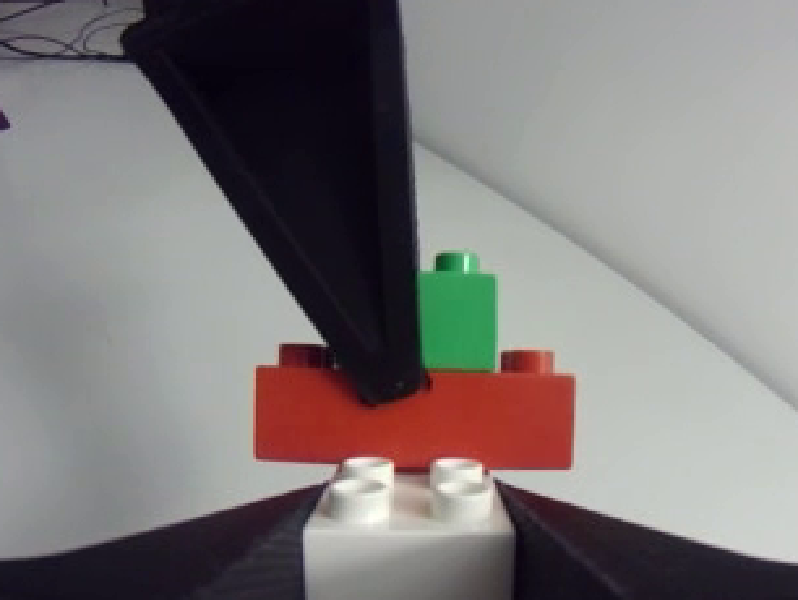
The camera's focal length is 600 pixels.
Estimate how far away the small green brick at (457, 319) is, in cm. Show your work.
Physical size ≈ 2.2 cm
Endpoints: (457, 254), (457, 369)
Apparent size = 369 − 254 = 115 px
Distance from the camera = focal length × physical size / apparent size = 600 × 2.2 / 115 = 11.5 cm
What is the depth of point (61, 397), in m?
0.304
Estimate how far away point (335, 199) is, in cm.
10.0
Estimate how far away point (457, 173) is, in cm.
78.8
